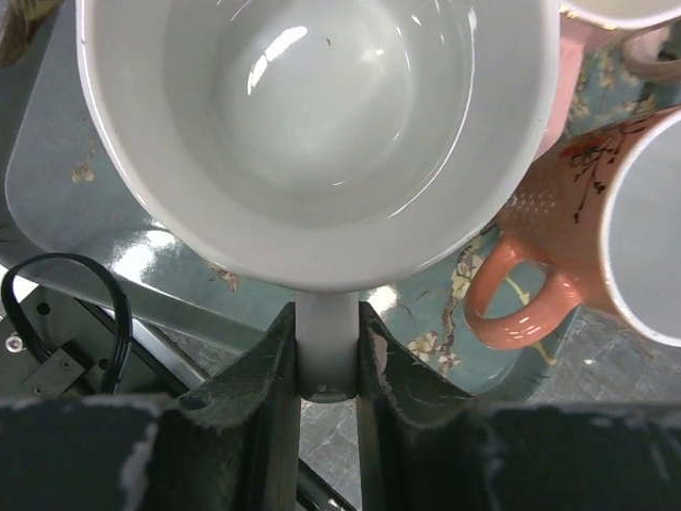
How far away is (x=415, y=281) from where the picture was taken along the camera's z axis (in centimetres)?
24.7

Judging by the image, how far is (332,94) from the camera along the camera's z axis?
12.2cm

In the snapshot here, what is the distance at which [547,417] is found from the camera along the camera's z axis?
3.4 cm

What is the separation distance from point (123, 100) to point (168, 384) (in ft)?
0.606

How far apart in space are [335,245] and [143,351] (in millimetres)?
178

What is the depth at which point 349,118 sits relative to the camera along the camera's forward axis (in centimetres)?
12.3

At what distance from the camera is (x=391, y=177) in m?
0.119

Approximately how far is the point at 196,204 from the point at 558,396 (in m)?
0.255

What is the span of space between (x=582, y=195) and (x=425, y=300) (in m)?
0.111

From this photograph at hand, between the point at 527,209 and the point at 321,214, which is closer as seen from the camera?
the point at 321,214

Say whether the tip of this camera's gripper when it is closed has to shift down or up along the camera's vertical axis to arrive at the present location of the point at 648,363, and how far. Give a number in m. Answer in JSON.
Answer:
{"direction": "down", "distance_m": 0.046}

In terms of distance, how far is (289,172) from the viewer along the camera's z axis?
122mm

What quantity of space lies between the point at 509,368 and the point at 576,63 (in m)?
0.175

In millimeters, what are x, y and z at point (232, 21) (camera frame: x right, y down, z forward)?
(-27, -59, 115)

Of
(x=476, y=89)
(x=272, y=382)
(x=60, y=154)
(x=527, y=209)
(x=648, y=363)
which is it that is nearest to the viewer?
(x=272, y=382)

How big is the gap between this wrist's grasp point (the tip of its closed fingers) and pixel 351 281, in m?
0.054

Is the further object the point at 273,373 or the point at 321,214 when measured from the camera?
the point at 321,214

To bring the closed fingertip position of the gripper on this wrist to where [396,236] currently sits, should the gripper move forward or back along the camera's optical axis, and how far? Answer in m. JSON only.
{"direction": "back", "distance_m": 0.044}

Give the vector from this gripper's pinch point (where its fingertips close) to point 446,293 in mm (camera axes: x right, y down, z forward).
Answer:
(61, 1, 101)

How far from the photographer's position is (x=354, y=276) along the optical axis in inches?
3.87

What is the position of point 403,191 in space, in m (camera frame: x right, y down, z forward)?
(0.016, -0.016, 0.114)

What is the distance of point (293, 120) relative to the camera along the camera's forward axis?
0.400ft

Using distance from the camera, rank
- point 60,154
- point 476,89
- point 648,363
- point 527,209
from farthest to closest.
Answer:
point 648,363, point 60,154, point 527,209, point 476,89

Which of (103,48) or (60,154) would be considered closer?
(103,48)

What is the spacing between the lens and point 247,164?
120 mm

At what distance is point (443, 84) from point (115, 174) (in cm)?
17.3

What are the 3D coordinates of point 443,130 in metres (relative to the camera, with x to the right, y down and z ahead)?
(0.025, -0.031, 0.114)
